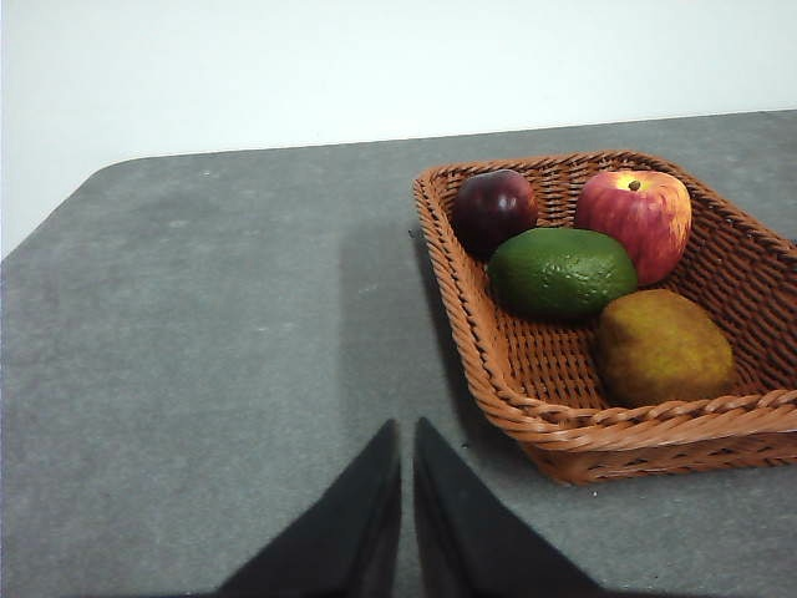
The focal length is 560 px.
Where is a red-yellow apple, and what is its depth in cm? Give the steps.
Pixel: (638, 216)
Edges: (597, 174), (683, 254)
Size in the image = sqrt((683 - 597)^2 + (254 - 174)^2) = 117 px
Real size: about 7.2 cm
Distance = focal length * real size / size in the image = 560 * 7.2 / 117 = 34.5 cm
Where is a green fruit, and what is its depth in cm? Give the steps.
Pixel: (561, 269)
Edges: (487, 274), (636, 274)
Size in the image = 636 - 487 = 149 px
Real size: about 8.5 cm
Distance = focal length * real size / size in the image = 560 * 8.5 / 149 = 31.9 cm
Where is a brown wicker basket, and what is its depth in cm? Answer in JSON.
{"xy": [548, 412], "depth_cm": 20.9}
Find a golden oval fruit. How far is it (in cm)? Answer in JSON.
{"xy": [660, 348], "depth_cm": 25.4}
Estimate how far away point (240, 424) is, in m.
0.296
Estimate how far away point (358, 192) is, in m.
0.567
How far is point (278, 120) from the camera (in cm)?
68.0
